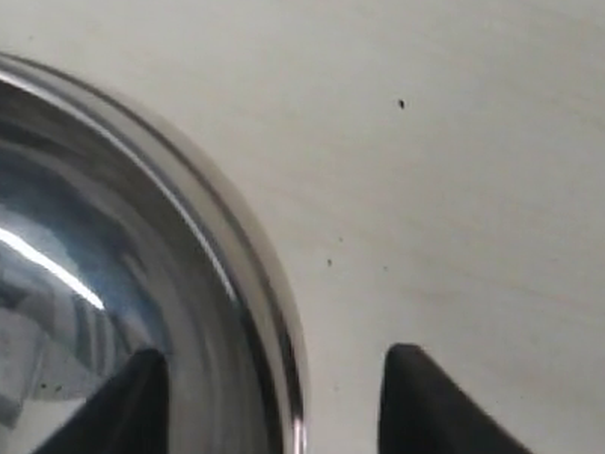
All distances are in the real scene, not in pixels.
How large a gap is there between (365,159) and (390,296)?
3.7 centimetres

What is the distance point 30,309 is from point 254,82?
8.1 cm

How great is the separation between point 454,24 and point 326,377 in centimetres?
9.9

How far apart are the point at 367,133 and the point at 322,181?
18 millimetres

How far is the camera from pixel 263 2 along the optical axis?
19.5 centimetres

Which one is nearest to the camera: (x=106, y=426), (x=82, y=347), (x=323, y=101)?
(x=106, y=426)

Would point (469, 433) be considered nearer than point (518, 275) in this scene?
Yes

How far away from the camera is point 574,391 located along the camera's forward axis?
19.8 centimetres

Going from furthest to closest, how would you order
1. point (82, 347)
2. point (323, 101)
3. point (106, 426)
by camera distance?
point (323, 101)
point (82, 347)
point (106, 426)

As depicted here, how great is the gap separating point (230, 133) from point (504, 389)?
9.9cm

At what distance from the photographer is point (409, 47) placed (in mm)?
193

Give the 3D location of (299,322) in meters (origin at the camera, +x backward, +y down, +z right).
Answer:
(-0.204, 0.026, -0.001)

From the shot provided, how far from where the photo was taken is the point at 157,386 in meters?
0.11

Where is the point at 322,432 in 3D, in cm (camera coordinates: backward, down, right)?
(-20.6, 5.6, 0.5)

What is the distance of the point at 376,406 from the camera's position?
0.20 meters

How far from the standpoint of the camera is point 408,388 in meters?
0.10

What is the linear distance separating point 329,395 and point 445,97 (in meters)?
0.09

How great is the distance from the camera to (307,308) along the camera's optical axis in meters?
0.20

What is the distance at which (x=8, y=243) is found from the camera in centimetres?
17.2

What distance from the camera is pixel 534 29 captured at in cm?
18.9

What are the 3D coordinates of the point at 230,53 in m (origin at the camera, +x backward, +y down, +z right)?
(-0.198, -0.047, -0.019)

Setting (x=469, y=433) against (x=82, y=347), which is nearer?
(x=469, y=433)

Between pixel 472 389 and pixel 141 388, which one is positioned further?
pixel 472 389
